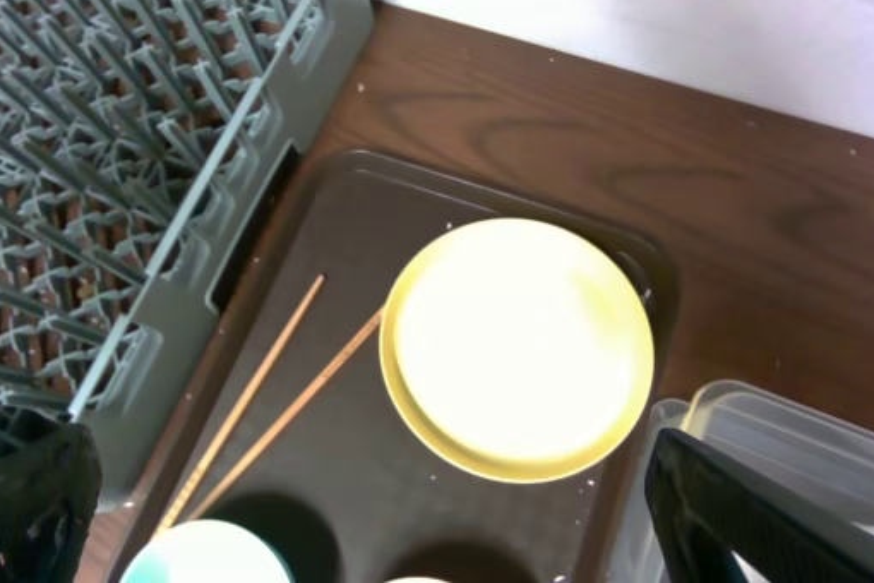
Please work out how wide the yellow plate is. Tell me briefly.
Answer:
Approximately 18.6 cm.
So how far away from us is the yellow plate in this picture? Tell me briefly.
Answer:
Estimated at 40.4 cm.
